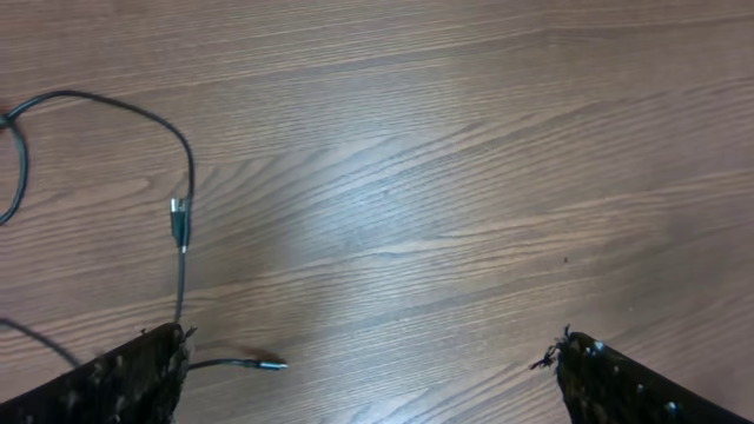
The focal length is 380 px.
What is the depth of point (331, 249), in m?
0.416
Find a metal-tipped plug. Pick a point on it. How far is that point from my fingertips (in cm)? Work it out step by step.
Where the fingertips would meet: at (374, 348), depth ≈ 9.5 cm
Metal-tipped plug: at (179, 204), depth ≈ 39.0 cm
Forward = object depth - fingertip depth = 39.0 - 9.5 = 29.5 cm
Right of the fingertips ≈ -20.2 cm
Down from the fingertips ≈ -4.3 cm
Straight-line distance = √(forward² + right² + down²) = √(29.5² + (-20.2)² + (-4.3)²) = 36.0 cm
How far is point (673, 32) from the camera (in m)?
0.510
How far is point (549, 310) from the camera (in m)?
0.455
